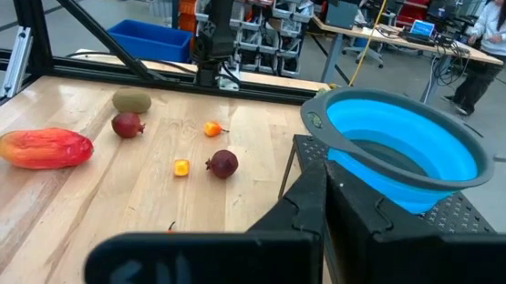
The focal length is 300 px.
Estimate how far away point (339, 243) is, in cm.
8.1
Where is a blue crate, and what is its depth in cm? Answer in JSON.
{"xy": [150, 41], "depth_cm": 225.6}
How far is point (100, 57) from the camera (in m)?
0.788
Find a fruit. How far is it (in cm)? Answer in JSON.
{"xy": [51, 147], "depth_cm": 43.3}
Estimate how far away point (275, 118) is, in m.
0.739
